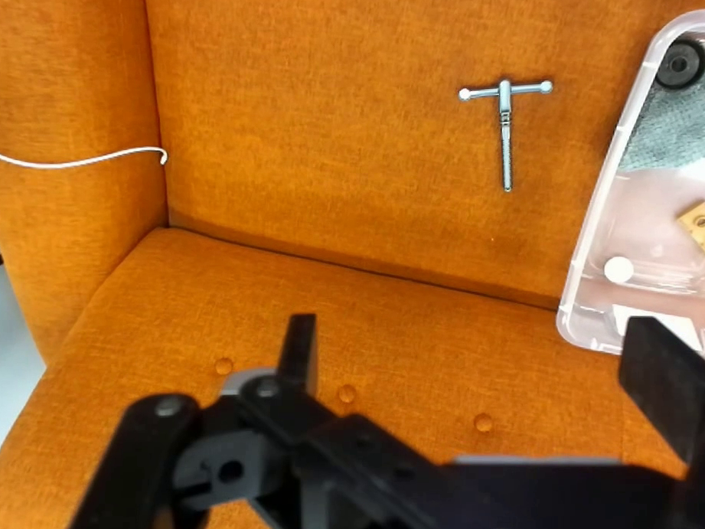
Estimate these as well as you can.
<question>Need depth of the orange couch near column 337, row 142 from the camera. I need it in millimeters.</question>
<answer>Somewhere near 804 mm.</answer>
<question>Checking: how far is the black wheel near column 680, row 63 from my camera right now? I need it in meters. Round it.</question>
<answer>Somewhere near 0.61 m.</answer>
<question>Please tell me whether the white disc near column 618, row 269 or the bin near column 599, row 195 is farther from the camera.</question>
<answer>Farther: the white disc</answer>
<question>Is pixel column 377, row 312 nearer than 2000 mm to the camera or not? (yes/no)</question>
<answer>yes</answer>
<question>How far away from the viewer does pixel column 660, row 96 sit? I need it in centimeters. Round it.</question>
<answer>Roughly 65 cm from the viewpoint.</answer>
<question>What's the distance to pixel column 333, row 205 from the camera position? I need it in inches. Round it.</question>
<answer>The camera is 34 in from pixel column 333, row 205.</answer>
